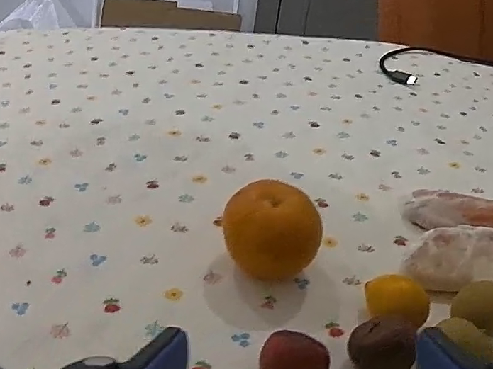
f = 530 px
Q: For someone standing opposite the camera and facing it, is the green fruit located at <482, 303> to their left or right of the small orange fruit located at <273, 226>?
A: Left.
Q: Suppose this picture is shown in an ordinary, unmirrored preview. Does the green fruit located at <482, 303> appear on the left or right side of the small orange fruit located at <273, 226>?
A: Right.
Q: Scanning this photo from top to bottom, which of the small orange fruit located at <273, 226> or the green fruit located at <482, 303> do you reach last?
A: The green fruit.
